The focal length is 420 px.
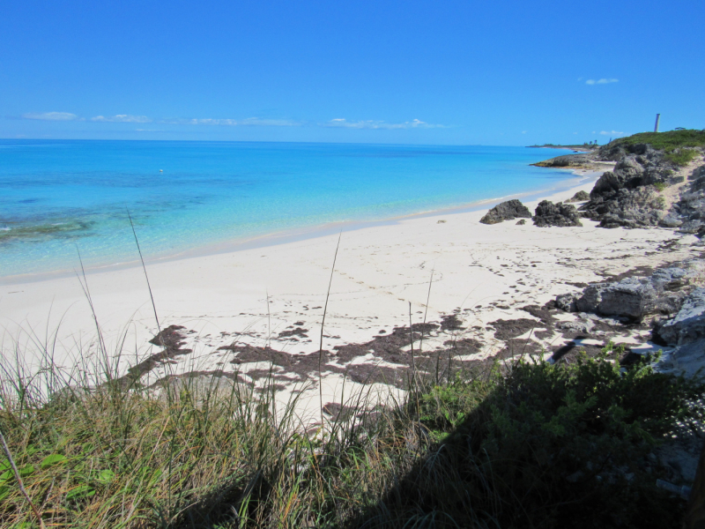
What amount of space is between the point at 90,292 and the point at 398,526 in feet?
22.8

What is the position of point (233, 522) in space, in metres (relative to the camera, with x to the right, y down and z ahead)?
(-0.52, 1.13, 1.83)

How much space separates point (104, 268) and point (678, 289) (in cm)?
1048

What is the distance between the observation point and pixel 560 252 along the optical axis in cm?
902

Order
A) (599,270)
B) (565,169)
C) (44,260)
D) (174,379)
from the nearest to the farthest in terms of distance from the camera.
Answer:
(174,379) < (599,270) < (44,260) < (565,169)

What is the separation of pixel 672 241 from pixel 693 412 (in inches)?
368

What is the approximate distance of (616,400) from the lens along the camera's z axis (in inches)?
92.3

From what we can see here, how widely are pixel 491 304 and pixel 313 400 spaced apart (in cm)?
335

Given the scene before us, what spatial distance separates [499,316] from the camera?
555 centimetres

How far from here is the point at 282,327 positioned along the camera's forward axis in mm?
5469

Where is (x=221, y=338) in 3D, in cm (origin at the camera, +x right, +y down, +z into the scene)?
(-161, 90, 513)

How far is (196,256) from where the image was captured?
10.2m

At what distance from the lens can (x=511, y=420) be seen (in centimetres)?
224

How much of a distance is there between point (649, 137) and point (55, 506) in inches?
2041

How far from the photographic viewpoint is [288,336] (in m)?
5.18

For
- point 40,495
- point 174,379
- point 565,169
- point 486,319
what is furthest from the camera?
point 565,169

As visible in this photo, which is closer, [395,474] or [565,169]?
[395,474]

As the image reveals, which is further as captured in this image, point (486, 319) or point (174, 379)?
point (486, 319)

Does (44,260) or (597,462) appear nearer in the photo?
(597,462)

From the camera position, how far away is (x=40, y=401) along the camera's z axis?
8.30ft

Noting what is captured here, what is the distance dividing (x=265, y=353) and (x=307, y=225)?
9.99m

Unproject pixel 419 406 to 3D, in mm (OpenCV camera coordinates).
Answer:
(429, 912, 2693)

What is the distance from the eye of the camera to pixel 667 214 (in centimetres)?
1258
